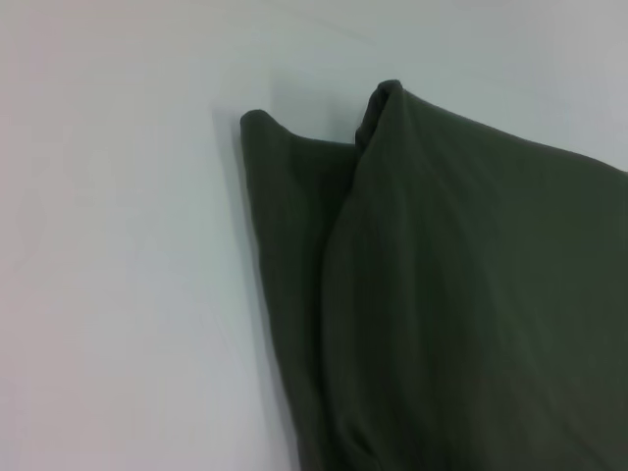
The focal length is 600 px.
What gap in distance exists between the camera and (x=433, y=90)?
352mm

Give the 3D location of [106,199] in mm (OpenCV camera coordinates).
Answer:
(-73, -14, 218)

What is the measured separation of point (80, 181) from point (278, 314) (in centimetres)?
8.7

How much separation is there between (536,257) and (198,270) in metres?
0.17

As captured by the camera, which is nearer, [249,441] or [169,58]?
[249,441]

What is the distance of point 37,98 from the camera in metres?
0.23

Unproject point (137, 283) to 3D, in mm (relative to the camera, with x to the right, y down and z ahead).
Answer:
(-59, 15, 208)

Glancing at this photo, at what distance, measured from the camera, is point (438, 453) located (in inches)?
8.57

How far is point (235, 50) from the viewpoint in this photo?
0.948 ft

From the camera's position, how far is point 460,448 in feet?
0.72

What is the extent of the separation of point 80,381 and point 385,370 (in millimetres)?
106

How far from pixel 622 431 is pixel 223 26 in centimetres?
26.8

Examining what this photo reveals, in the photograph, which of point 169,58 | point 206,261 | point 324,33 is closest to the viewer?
point 206,261

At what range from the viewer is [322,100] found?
301 millimetres

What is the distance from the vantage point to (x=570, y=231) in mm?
330

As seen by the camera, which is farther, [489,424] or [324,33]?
[324,33]

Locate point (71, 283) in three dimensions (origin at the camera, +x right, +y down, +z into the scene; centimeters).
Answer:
(-7.7, 1.4, 19.7)

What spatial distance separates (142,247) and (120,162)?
0.04 m

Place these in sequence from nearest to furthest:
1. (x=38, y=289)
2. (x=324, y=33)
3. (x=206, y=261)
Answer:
(x=38, y=289), (x=206, y=261), (x=324, y=33)

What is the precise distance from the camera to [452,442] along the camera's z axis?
0.22 metres

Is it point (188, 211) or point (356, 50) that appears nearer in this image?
point (188, 211)

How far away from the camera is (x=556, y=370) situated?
27.1 centimetres

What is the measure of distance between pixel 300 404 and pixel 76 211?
104 mm
